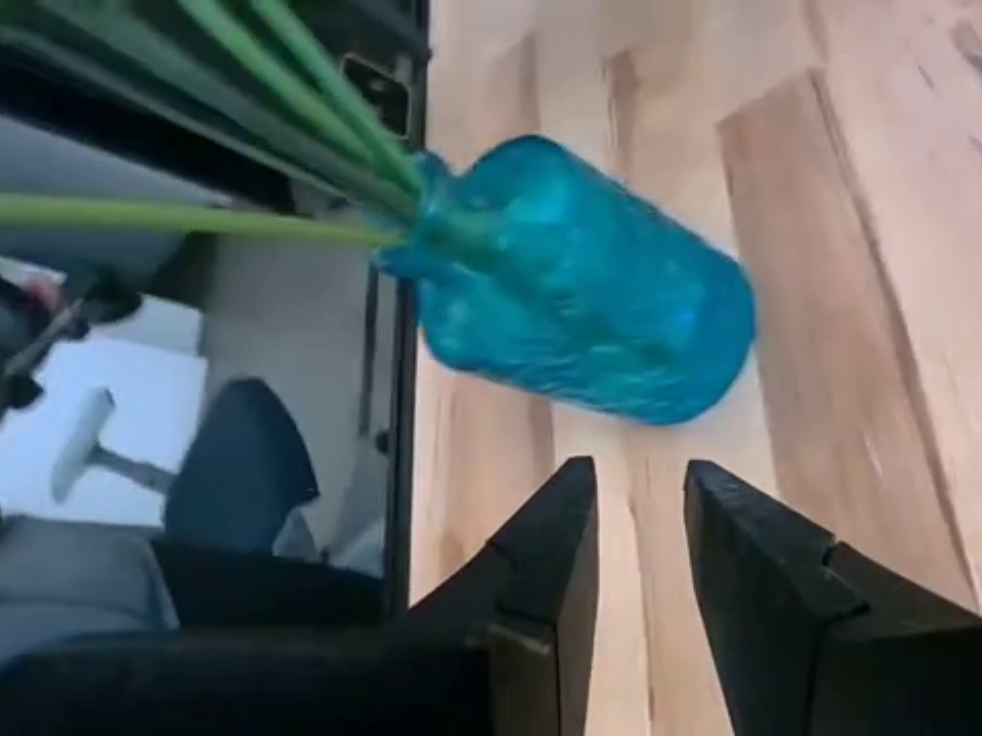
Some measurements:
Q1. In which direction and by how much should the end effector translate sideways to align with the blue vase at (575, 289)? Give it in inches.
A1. That's 0.5 in to the left.

